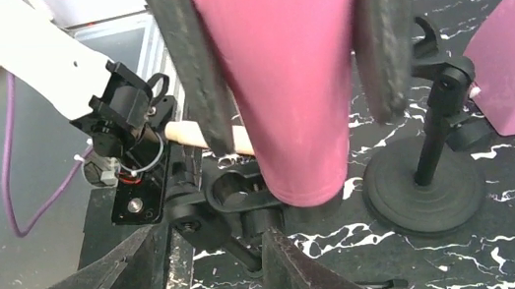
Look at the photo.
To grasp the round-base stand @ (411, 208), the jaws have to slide right.
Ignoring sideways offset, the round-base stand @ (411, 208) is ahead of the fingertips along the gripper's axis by 15 centimetres.
